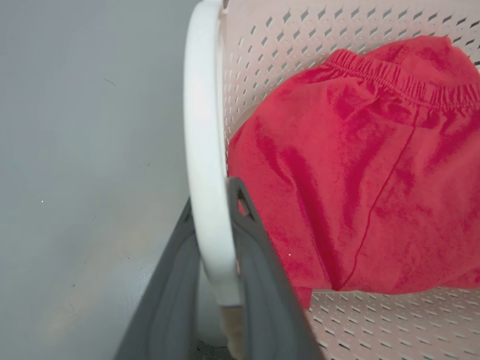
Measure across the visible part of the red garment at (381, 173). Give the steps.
Physical size ≈ 16.1 cm
Edge pixels: (367, 53), (396, 294)
Size in pixels = √((396 − 367)² + (294 − 53)²) = 243 px
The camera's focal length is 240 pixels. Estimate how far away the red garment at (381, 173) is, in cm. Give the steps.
Depth = focal length × physical size ÷ size in pixels = 240 × 16.1 ÷ 243 = 15.9 cm
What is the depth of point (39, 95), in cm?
37.1
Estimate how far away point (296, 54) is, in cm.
16.7
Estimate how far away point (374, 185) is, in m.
0.152
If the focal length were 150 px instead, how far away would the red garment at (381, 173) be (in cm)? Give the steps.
Depth = focal length × physical size ÷ size in pixels = 150 × 16.1 ÷ 243 = 9.9 cm
